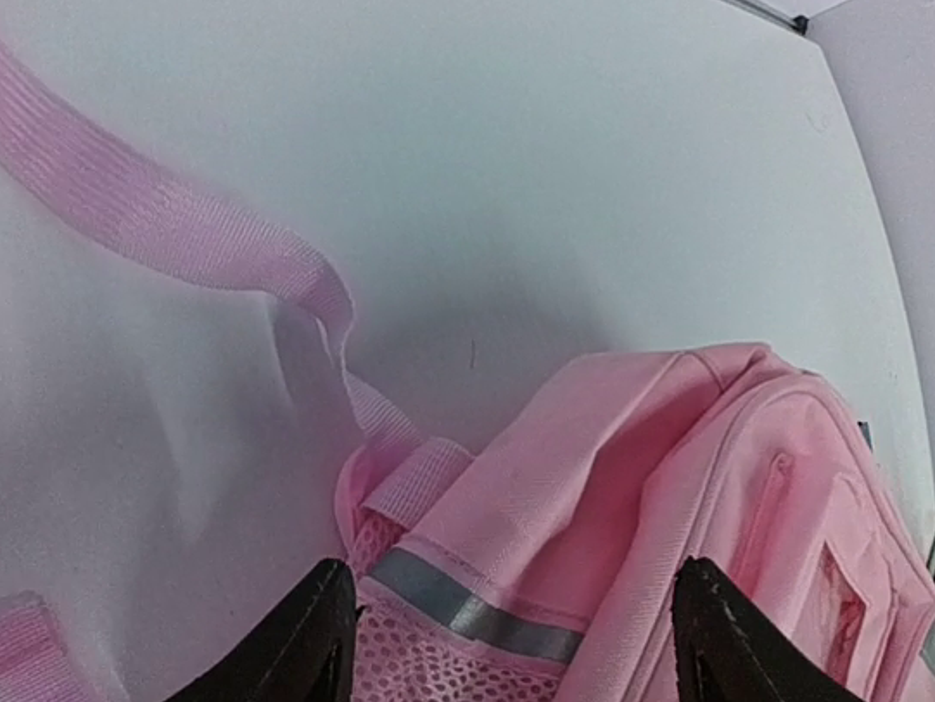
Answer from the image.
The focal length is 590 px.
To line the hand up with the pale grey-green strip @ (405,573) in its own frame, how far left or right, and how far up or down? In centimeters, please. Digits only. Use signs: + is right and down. -2.7, 2.3
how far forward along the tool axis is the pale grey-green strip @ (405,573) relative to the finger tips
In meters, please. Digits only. 0.019
